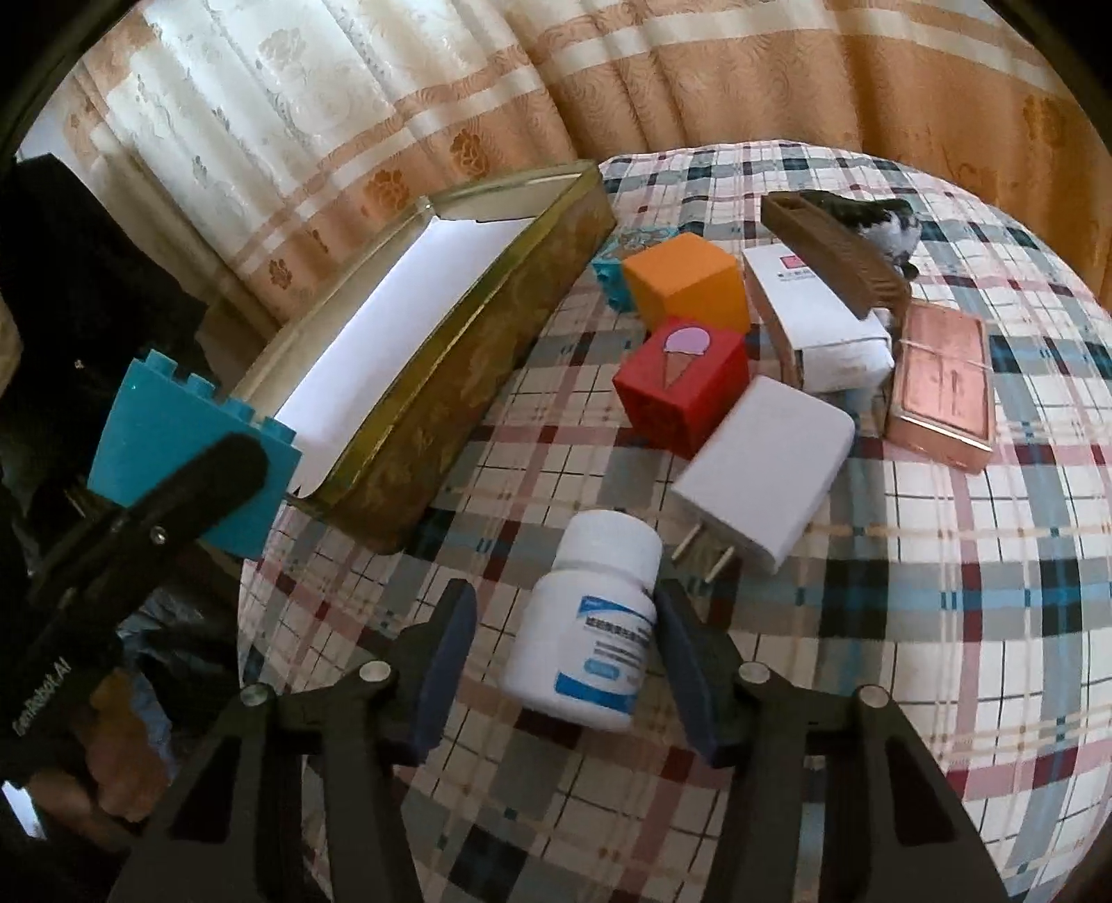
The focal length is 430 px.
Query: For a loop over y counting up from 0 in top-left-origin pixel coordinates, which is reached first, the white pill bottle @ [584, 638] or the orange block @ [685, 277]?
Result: The orange block
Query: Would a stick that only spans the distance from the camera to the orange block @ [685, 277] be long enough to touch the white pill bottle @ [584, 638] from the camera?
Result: Yes
